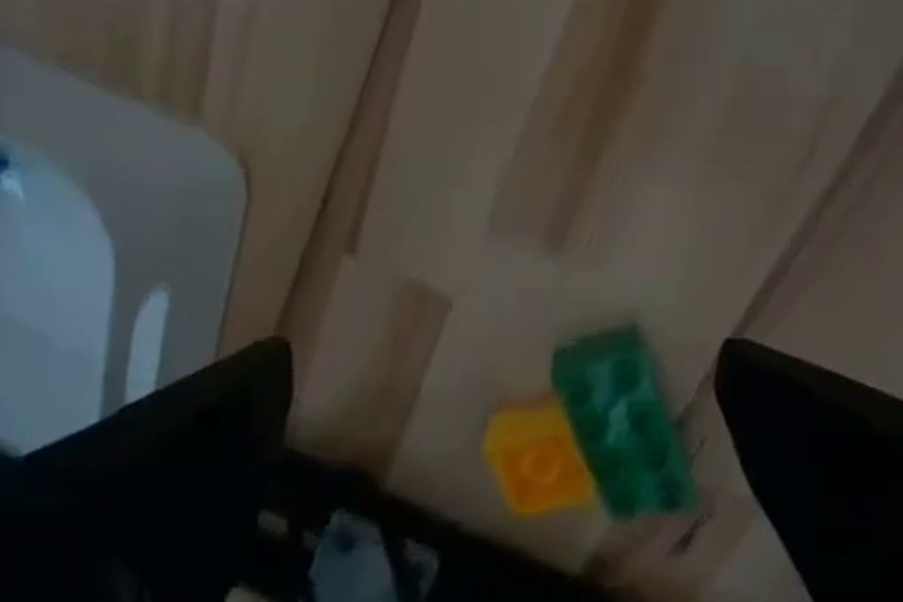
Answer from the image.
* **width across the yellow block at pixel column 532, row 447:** 32 millimeters.
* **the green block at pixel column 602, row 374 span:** 69 millimeters.
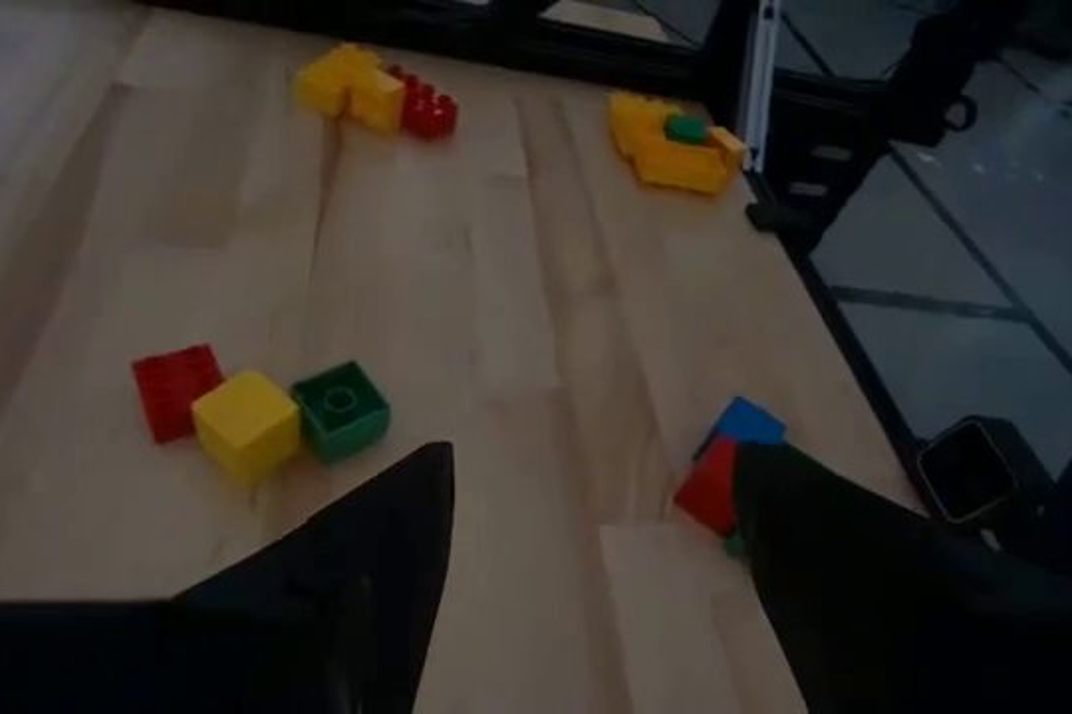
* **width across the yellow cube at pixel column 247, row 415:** 40 millimeters.
